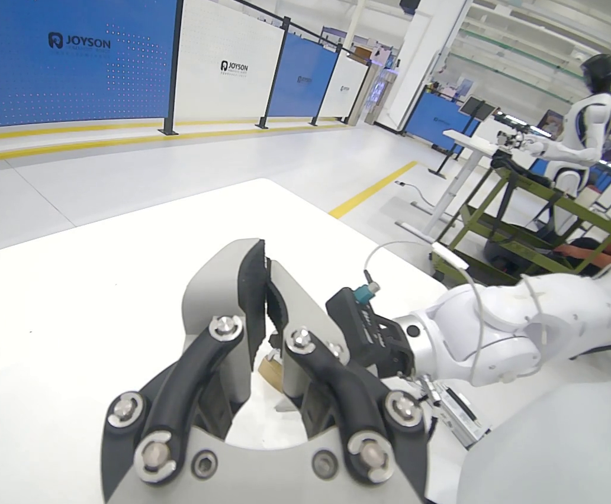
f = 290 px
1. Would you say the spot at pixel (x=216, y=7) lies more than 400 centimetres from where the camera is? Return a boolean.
false
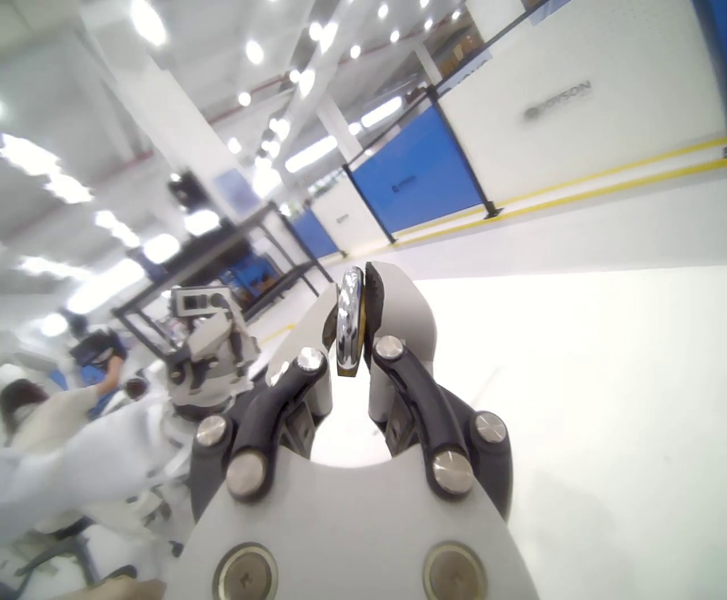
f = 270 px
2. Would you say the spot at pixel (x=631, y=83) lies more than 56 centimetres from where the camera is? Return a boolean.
true
